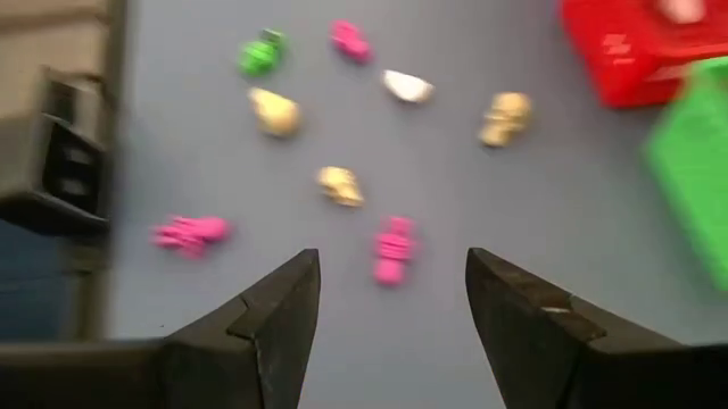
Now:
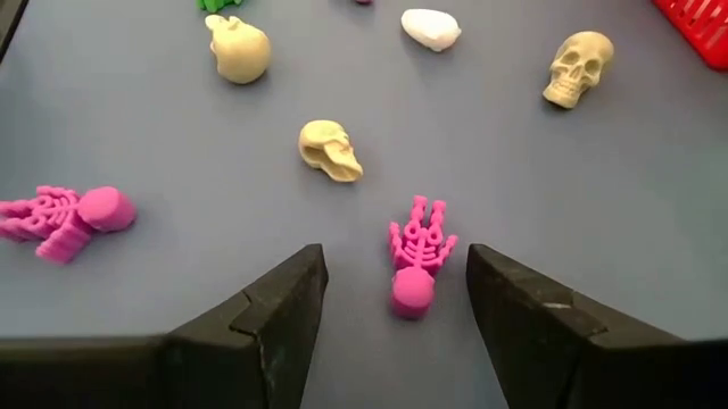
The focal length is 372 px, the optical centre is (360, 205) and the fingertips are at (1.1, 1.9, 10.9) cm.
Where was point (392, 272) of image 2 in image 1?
[378, 263]
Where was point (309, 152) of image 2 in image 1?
[327, 189]
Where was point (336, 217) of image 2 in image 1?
[345, 231]
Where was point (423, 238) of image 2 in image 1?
[396, 242]
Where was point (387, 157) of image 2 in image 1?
[377, 188]
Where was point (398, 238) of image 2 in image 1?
[382, 243]
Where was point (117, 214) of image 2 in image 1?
[222, 233]
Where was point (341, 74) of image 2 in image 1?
[347, 126]
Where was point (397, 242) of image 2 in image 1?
[381, 245]
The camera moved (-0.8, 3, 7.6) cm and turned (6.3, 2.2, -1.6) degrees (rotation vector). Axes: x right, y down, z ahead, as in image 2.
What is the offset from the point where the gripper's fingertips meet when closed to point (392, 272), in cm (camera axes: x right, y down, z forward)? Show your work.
Match in image 1: (378, 263)
Lens distortion: small
Without the rotation = (378, 263) rotated by (-6.3, -2.2, 1.6) degrees = (362, 306)
Parallax in y = 306 - 272 = 34 px
Pixels from centre = 306 - 205 = 101 px
Depth = (focal length · move down - pixels from centre · move ahead) / parallax = (372 · 3 - 101 · 7.6) / 34 = (1116 - 767.6) / 34 = 348.4 / 34 = 10.2 cm
Right of the camera = (x - centre x) · depth / focal length = (392 - 360) · 10.2 / 372 = 0.9 cm
Down from the camera = (y - centre y) · depth / focal length = (272 - 205) · 10.2 / 372 = 1.8 cm
Offset = (right, down, depth) - fingertips = (0.9, 1.8, 10.2) - (1.1, 1.9, 10.9) = (-0.2, -0.1, -0.7) cm
Between the fingers? yes
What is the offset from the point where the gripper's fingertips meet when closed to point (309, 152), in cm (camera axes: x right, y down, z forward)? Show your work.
Match in image 1: (327, 189)
Lens distortion: small
Without the rotation = (327, 189) rotated by (-6.3, -2.2, 1.6) degrees = (312, 229)
Parallax in y = 229 - 152 = 77 px
Pixels from centre = 229 - 205 = 24 px
Depth = (focal length · move down - pixels from centre · move ahead) / parallax = (372 · 3 - 24 · 7.6) / 77 = (1116 - 182.4) / 77 = 933.6 / 77 = 12.1 cm
Right of the camera = (x - centre x) · depth / focal length = (309 - 360) · 12.1 / 372 = -1.7 cm
Down from the camera = (y - centre y) · depth / focal length = (152 - 205) · 12.1 / 372 = -1.7 cm
Offset = (right, down, depth) - fingertips = (-1.7, -1.7, 12.1) - (1.1, 1.9, 10.9) = (-2.8, -3.6, 1.2) cm
Between the fingers? no
